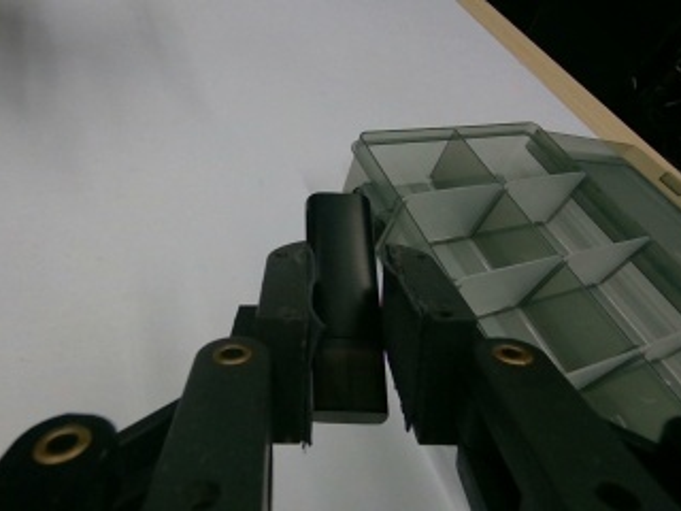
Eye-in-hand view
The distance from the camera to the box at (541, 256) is 9 in.
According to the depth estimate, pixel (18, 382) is 6 in from the camera.
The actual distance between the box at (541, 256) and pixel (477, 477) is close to 7 in.
